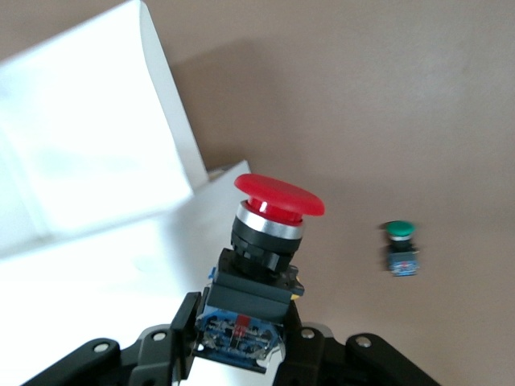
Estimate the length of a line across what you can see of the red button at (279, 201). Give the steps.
True size: about 3.6 cm
Endpoints: (234, 183), (313, 215)
Apparent size = sqrt((313 - 234)^2 + (215 - 183)^2) = 85 px
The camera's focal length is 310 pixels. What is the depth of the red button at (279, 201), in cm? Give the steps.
Distance = focal length * true size / apparent size = 310 * 3.6 / 85 = 13.1 cm
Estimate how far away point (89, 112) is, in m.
0.36
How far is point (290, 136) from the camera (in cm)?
47.2
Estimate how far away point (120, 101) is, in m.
0.35
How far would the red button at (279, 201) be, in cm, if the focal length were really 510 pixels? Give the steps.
Distance = focal length * true size / apparent size = 510 * 3.6 / 85 = 21.6 cm
